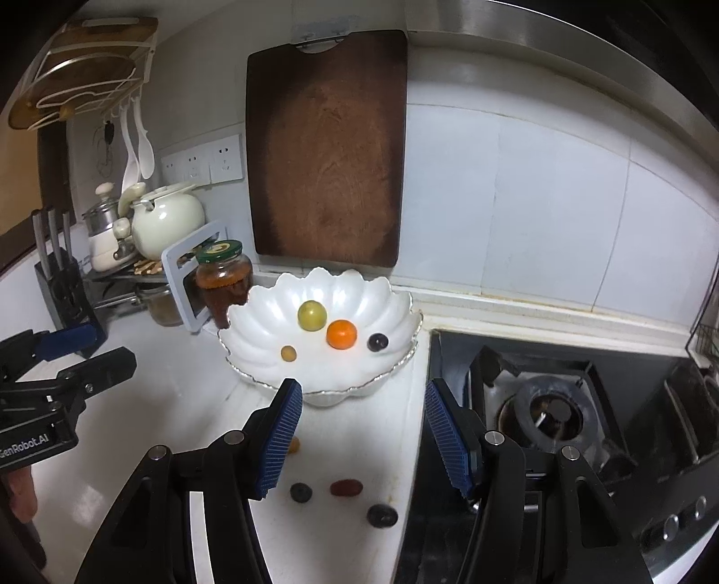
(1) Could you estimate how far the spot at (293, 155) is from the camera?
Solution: 382 mm
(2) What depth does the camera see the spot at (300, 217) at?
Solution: 438 mm
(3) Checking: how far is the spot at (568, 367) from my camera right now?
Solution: 304 mm
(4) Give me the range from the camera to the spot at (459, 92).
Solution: 295 mm
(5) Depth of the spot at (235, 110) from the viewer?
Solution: 373 mm
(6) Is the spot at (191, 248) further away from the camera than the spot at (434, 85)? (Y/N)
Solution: Y
